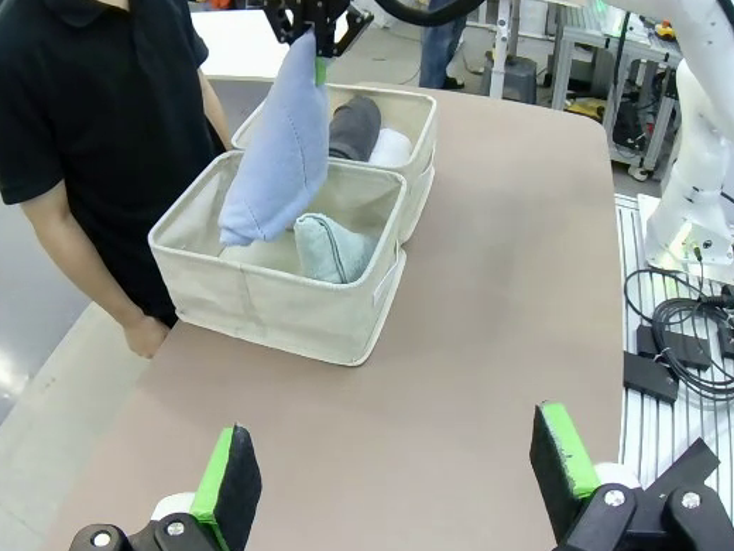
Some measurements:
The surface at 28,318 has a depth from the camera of 1.650 meters.
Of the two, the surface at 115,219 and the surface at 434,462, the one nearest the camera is the surface at 434,462.
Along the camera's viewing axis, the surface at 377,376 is 0.631 meters out.
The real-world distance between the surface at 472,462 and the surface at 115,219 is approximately 0.577 meters.
